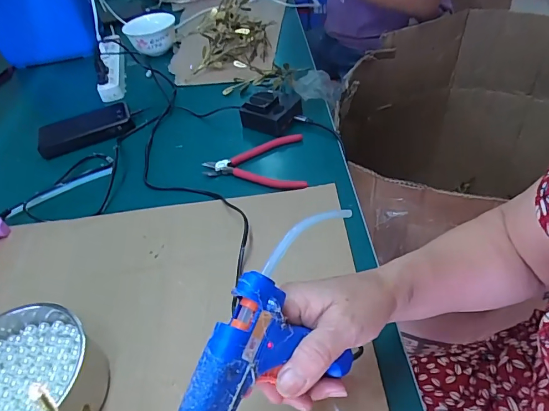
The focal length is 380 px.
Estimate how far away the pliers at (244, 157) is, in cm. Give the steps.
Edges: (202, 164), (308, 185)
Real size across the view ≈ 15.3 cm
Size in pixels = √((308 − 202)² + (185 − 164)²) = 108 px
Depth = focal length × real size / size in pixels = 380 × 15.3 / 108 = 53.8 cm
